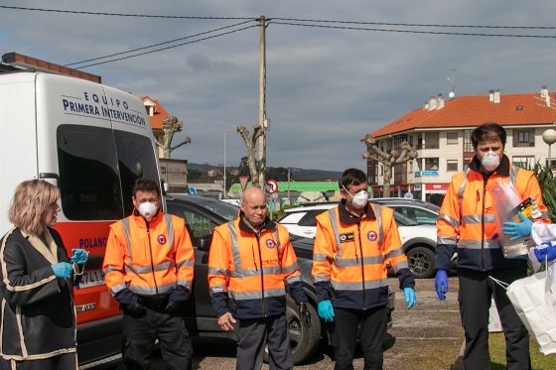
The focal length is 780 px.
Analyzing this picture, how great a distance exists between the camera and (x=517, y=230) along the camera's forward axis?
180 inches

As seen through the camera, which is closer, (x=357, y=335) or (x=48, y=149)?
(x=48, y=149)

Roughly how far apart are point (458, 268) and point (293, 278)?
117 centimetres

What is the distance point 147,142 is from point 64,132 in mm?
1292

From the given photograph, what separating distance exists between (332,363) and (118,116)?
3355 millimetres

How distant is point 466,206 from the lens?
5.53 metres

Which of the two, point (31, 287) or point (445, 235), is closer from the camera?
point (31, 287)

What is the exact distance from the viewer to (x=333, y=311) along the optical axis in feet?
17.8

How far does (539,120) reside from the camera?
77.2 meters

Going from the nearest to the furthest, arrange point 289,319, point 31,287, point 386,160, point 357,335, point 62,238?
point 31,287
point 62,238
point 357,335
point 289,319
point 386,160

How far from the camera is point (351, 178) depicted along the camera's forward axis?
216 inches

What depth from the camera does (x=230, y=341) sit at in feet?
27.6

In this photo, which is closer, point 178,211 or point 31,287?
point 31,287

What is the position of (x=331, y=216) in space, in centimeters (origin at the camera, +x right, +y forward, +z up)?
(38, 558, -23)

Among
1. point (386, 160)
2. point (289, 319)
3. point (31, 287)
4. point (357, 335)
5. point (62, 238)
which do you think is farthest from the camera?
point (386, 160)

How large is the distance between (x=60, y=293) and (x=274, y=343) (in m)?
1.73

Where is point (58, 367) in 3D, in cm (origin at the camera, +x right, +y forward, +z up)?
(-127, 438, -105)

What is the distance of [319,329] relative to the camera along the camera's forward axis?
7497 mm

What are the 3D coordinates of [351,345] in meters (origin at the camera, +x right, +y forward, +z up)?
(0.53, 5.53, -1.15)

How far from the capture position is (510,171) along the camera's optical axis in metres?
5.46

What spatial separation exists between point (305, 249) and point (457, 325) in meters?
2.12

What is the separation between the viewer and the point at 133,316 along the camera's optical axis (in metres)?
5.40

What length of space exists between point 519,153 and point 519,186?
7449 centimetres
